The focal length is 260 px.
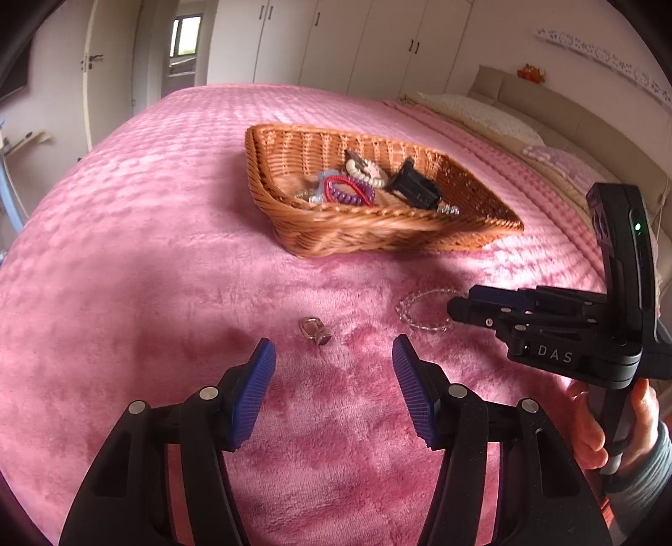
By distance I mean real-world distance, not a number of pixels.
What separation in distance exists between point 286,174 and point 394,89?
2.216m

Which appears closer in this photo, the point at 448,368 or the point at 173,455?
the point at 173,455

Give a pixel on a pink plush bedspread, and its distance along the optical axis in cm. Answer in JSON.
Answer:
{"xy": [147, 252], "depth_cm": 16.3}

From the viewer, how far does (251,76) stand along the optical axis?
1394 mm

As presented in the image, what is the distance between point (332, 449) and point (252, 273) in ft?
0.408

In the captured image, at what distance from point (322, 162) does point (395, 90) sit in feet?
7.189

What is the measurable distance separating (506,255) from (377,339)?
249mm

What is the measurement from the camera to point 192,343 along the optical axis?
0.129 metres

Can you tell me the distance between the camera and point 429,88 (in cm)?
181.7

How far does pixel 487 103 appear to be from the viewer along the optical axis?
4.249ft

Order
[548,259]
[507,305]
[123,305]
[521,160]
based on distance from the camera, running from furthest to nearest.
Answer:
[521,160]
[548,259]
[507,305]
[123,305]

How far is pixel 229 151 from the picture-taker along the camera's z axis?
1.022ft

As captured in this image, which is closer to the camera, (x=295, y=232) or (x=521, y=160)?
(x=295, y=232)

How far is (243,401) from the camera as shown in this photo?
0.246 ft

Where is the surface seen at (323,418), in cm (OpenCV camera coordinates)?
(-0.6, 7.3, 12.0)

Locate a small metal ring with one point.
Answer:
[314, 329]

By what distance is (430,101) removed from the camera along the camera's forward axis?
3.873ft

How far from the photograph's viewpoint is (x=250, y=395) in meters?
0.082

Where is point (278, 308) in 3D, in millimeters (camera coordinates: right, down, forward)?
(-36, 19, 161)
